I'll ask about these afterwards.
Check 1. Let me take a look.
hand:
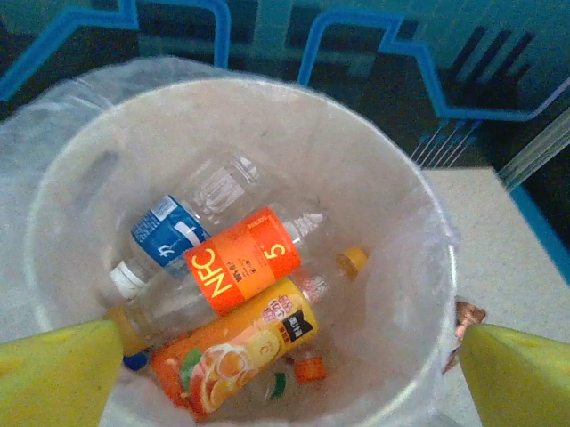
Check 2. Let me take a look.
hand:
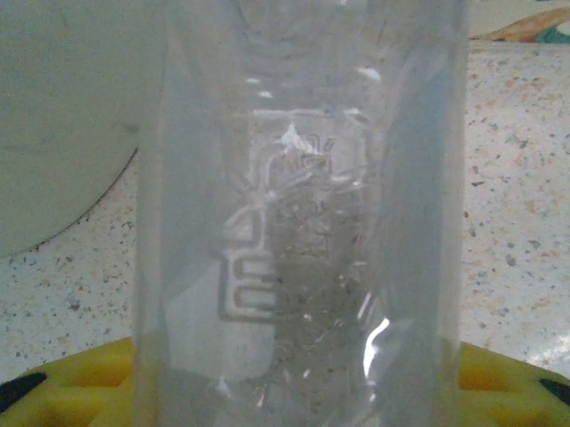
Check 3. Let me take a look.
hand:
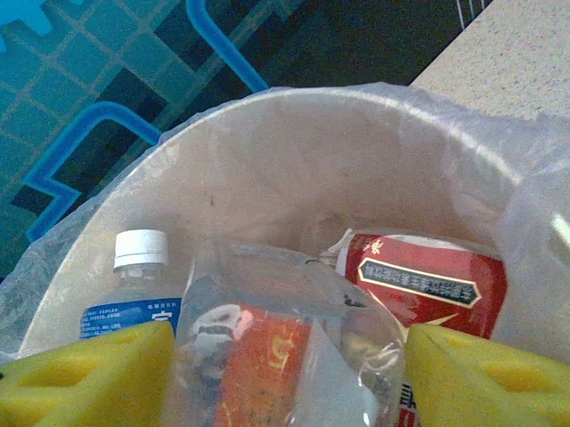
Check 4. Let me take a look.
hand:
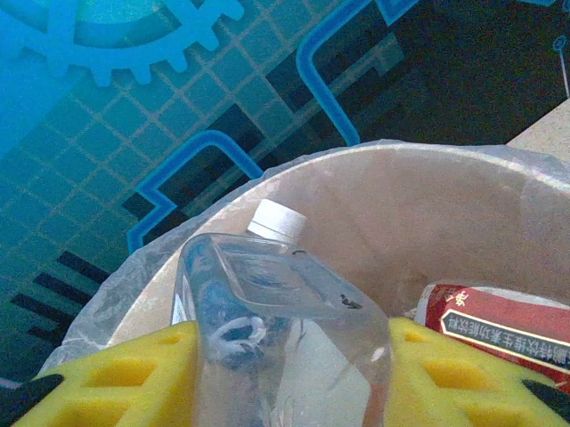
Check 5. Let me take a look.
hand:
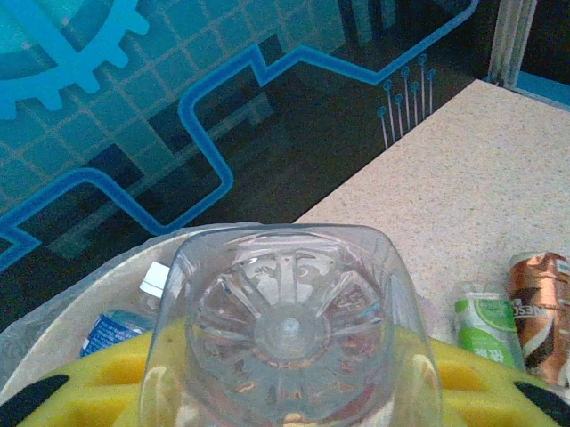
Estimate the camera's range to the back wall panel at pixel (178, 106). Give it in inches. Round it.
15
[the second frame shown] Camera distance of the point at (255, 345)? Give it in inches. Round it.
5
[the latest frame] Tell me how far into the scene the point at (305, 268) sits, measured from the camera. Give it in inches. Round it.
4
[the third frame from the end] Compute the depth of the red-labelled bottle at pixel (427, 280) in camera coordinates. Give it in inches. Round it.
4
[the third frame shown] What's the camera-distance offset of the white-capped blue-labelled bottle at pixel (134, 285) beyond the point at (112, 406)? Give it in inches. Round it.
4
